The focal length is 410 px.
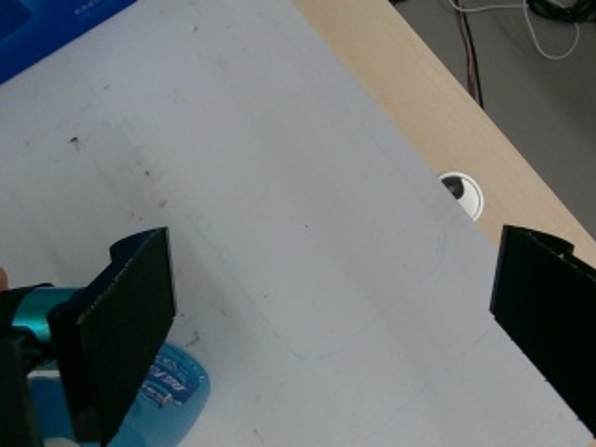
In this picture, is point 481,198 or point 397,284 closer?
point 397,284

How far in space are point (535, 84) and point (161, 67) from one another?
110.9 centimetres

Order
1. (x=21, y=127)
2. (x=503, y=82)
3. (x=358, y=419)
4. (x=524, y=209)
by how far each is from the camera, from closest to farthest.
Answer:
(x=358, y=419), (x=21, y=127), (x=524, y=209), (x=503, y=82)

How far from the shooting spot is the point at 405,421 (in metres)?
0.35

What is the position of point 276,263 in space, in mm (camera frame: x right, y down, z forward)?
(-19, 36, 361)

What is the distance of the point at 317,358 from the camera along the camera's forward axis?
351mm

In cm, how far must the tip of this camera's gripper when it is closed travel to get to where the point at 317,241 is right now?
25.4

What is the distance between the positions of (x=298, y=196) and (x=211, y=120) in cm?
11.0

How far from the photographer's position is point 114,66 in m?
0.38

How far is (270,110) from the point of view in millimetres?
383

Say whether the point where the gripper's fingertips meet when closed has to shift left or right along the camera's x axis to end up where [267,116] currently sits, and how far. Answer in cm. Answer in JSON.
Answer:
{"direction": "left", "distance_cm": 3.6}

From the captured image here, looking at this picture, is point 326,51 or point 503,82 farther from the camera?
point 503,82

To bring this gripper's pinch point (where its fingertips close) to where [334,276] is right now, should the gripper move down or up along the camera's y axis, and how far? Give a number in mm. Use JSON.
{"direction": "down", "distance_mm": 41}

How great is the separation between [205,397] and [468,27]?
121.3 centimetres

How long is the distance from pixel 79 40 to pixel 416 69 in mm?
336

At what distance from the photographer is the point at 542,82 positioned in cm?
112.8

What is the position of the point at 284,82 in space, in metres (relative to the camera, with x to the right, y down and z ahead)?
(-0.013, -0.135, 0.387)

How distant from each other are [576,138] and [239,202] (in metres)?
1.12

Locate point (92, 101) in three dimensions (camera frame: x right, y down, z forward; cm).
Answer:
(-19.4, -11.5, 37.6)

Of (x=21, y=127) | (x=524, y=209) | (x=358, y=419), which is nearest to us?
(x=358, y=419)

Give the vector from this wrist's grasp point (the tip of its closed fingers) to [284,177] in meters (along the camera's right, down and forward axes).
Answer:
(-0.020, -0.048, 0.261)

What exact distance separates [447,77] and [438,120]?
0.05m

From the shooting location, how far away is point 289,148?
37.8cm

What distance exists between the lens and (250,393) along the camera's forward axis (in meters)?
0.34

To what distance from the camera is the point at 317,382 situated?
0.35 m

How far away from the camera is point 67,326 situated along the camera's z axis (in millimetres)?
65

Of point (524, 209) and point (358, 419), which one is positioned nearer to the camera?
point (358, 419)
